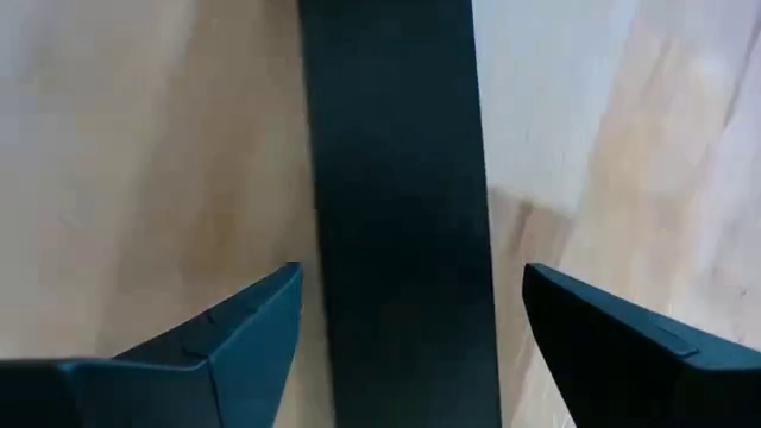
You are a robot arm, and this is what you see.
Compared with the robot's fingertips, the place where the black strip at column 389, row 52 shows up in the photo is higher.
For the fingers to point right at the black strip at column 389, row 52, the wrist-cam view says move up.
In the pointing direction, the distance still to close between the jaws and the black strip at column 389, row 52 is 0.028 m.
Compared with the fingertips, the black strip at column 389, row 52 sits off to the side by 0.008 m left.
